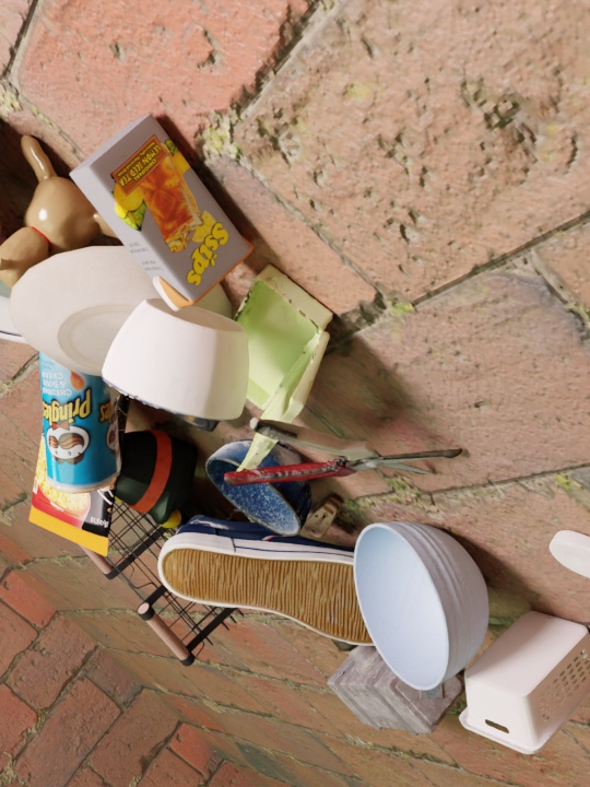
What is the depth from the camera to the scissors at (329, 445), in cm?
78.4
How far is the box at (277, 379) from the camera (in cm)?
82.2
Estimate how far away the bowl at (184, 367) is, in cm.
77.1
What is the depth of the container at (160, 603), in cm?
126.3
